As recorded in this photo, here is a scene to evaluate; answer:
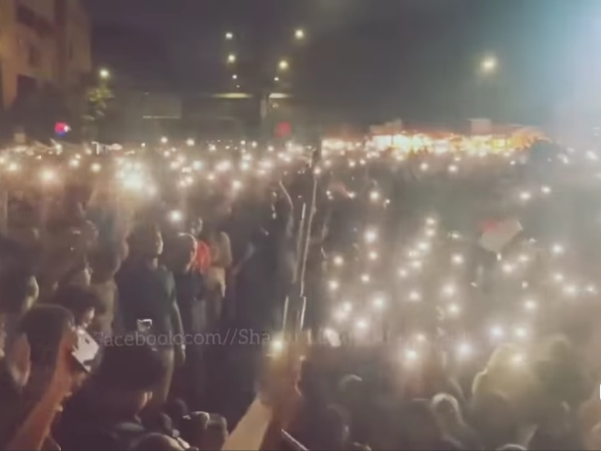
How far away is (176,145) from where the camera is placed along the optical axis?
2061cm

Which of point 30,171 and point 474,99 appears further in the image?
point 474,99

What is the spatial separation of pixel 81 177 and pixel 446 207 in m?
3.34

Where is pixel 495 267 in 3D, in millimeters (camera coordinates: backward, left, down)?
(-6925, -1338, 291)

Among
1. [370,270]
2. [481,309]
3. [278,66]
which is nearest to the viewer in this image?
[481,309]

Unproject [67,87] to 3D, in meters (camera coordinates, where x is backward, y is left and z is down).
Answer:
(-22.31, 5.21, -3.09)

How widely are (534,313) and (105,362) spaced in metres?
2.52

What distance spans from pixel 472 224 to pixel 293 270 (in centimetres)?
278

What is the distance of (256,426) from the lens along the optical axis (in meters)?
3.33

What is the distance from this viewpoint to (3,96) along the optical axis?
17.1 m

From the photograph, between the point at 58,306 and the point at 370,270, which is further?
the point at 370,270

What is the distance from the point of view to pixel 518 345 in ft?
13.3

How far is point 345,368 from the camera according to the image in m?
3.92

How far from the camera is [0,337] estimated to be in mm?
3574

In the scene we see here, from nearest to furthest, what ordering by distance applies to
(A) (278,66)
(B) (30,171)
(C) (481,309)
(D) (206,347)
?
(D) (206,347), (C) (481,309), (B) (30,171), (A) (278,66)

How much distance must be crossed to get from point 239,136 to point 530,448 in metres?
18.3

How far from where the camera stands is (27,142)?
16915mm

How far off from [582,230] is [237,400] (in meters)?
4.49

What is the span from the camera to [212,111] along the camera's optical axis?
21328 millimetres

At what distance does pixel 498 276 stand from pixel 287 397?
141 inches

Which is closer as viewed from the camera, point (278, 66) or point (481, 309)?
point (481, 309)

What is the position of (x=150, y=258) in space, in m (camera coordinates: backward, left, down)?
(-4.86, 0.73, 0.16)

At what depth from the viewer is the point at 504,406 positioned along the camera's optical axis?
11.8ft
